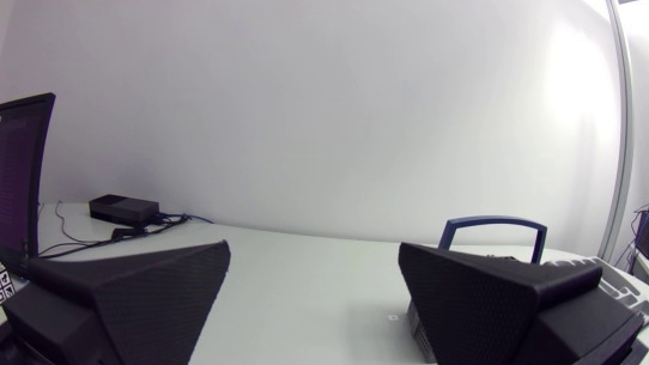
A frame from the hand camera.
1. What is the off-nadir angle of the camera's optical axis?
about 80 deg
